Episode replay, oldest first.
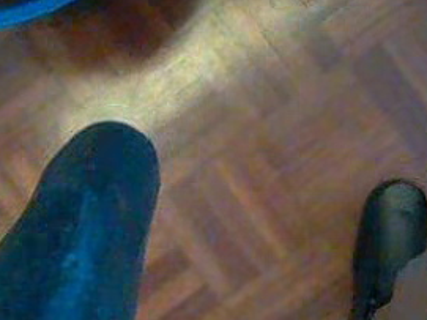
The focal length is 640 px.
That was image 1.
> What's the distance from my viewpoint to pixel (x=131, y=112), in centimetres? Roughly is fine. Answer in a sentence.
The camera sees pixel (x=131, y=112) at a depth of 66 centimeters.
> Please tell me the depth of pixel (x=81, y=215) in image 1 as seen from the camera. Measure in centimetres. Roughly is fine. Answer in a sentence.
From the lens, pixel (x=81, y=215) in image 1 is about 7 centimeters away.
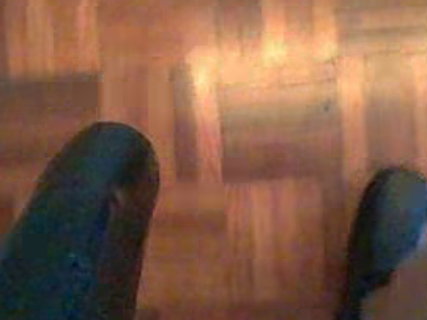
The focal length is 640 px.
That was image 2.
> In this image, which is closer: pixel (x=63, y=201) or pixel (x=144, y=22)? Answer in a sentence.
Between pixel (x=63, y=201) and pixel (x=144, y=22), the one more in the foreground is pixel (x=63, y=201).
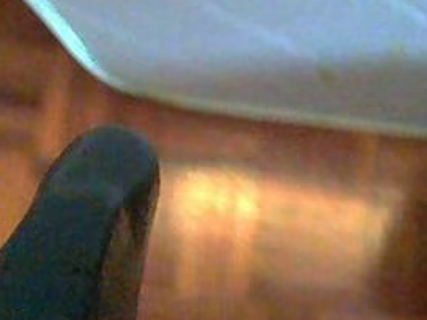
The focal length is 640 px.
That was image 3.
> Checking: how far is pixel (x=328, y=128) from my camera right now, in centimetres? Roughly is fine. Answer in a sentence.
The image puts pixel (x=328, y=128) at a depth of 67 centimeters.
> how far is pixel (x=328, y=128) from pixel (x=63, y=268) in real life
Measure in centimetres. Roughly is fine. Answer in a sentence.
The distance separating pixel (x=63, y=268) and pixel (x=328, y=128) is roughly 62 centimeters.
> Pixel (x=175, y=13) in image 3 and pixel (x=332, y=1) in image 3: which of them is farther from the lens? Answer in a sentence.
Of pixel (x=175, y=13) in image 3 and pixel (x=332, y=1) in image 3, the one with the larger depth is pixel (x=175, y=13) in image 3.
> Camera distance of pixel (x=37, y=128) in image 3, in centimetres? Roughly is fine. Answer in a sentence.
The z-distance from the camera to pixel (x=37, y=128) in image 3 is 70 centimeters.
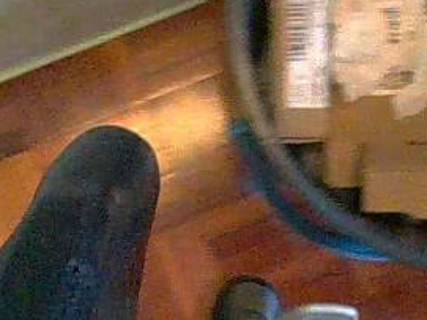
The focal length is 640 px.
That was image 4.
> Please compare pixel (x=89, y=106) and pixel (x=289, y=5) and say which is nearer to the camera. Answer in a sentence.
Comparing pixel (x=89, y=106) with pixel (x=289, y=5), the nearer to the camera is pixel (x=289, y=5).
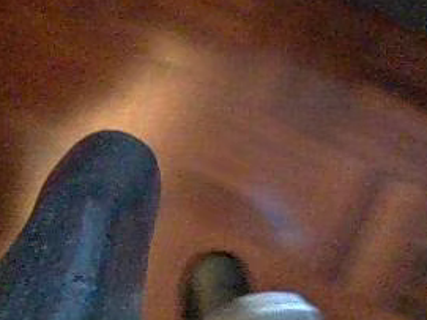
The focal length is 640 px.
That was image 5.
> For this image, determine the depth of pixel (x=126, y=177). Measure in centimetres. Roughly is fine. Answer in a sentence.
Pixel (x=126, y=177) appears at a camera distance of 9 centimeters.
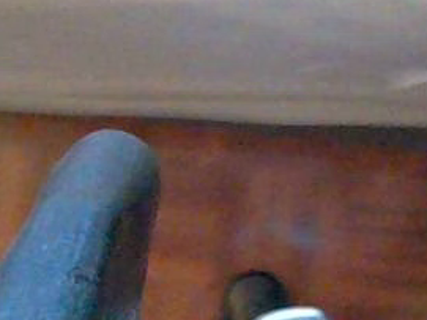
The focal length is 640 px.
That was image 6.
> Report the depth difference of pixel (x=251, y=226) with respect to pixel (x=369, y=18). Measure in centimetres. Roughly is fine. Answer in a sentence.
The depth offset of pixel (x=251, y=226) relative to pixel (x=369, y=18) is 41 centimeters.
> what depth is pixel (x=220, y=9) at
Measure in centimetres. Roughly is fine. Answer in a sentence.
In this image, the depth of pixel (x=220, y=9) is roughly 27 centimeters.
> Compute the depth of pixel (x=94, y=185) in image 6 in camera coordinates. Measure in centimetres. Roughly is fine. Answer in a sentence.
The image puts pixel (x=94, y=185) in image 6 at a depth of 8 centimeters.
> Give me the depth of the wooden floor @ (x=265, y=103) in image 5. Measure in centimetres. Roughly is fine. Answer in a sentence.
The depth of the wooden floor @ (x=265, y=103) in image 5 is 65 centimeters.
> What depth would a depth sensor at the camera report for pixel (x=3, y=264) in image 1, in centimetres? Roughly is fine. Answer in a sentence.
Along the camera's viewing axis, pixel (x=3, y=264) in image 1 is 7 centimeters out.
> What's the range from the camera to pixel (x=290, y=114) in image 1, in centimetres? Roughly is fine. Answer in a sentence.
The z-distance from the camera to pixel (x=290, y=114) in image 1 is 64 centimeters.
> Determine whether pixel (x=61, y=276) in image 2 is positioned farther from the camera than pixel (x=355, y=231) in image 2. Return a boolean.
false
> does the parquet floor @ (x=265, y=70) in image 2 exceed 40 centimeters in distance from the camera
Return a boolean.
true
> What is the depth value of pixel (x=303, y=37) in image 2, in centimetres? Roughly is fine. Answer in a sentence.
As far as I can tell, pixel (x=303, y=37) in image 2 is 64 centimeters from the camera.
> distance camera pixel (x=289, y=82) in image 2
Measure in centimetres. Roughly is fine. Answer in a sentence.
Seen from the camera, pixel (x=289, y=82) in image 2 lies at a depth of 64 centimeters.
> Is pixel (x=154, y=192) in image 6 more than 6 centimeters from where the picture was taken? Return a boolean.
true
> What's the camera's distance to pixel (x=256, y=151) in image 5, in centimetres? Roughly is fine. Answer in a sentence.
Pixel (x=256, y=151) in image 5 appears at a camera distance of 65 centimeters.
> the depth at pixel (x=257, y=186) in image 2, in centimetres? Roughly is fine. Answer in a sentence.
The camera is separated from pixel (x=257, y=186) in image 2 by 65 centimeters.
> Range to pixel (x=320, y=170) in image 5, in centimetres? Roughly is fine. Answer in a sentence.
The camera sees pixel (x=320, y=170) in image 5 at a depth of 65 centimeters.
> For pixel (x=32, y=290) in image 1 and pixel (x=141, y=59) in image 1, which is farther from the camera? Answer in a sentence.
In terms of distance to the camera, between pixel (x=32, y=290) in image 1 and pixel (x=141, y=59) in image 1 the larger belongs to pixel (x=141, y=59) in image 1.
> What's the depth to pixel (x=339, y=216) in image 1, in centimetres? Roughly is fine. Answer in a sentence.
The image puts pixel (x=339, y=216) in image 1 at a depth of 64 centimeters.
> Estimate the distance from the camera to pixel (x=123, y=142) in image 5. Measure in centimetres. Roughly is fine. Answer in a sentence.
Pixel (x=123, y=142) in image 5 is at a depth of 10 centimeters.
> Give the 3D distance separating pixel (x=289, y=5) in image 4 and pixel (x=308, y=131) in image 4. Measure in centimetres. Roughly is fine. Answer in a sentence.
As the crow flies, pixel (x=289, y=5) in image 4 to pixel (x=308, y=131) in image 4 is 9 centimeters.
